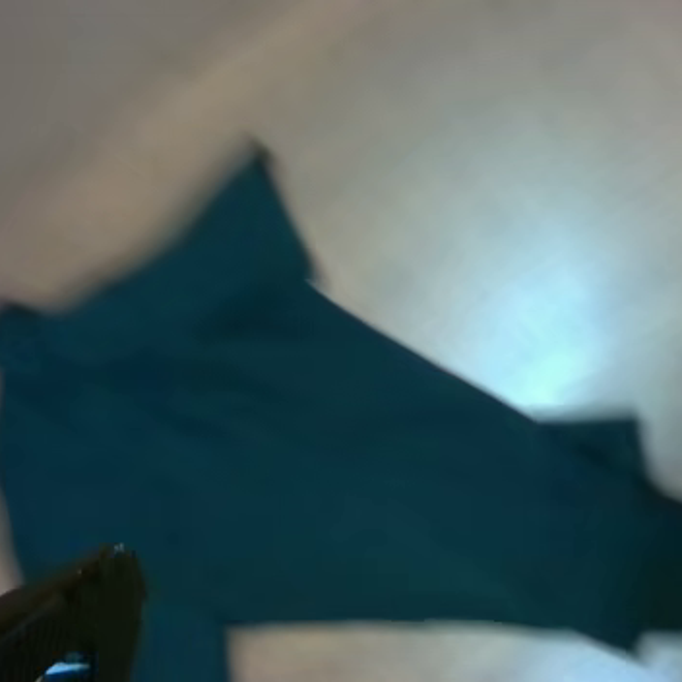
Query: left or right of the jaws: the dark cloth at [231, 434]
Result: I'd say left.
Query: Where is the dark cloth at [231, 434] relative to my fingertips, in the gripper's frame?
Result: Shift 16.6 centimetres left, 20.3 centimetres down and 35.7 centimetres forward.
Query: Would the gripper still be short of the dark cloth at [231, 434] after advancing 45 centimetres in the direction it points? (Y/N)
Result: N
